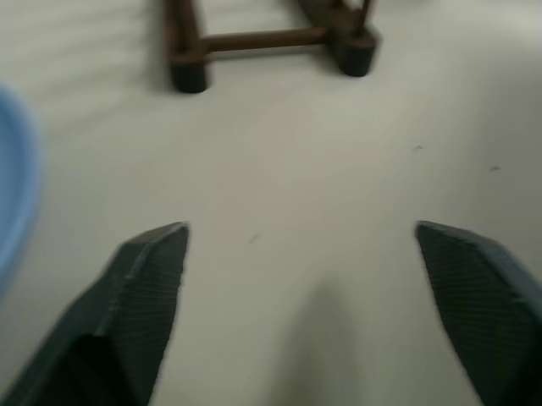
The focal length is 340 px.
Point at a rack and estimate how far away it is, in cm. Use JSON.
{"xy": [271, 43], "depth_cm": 21.3}
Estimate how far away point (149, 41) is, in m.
0.233
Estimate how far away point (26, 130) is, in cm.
14.6
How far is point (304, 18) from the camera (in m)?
0.255
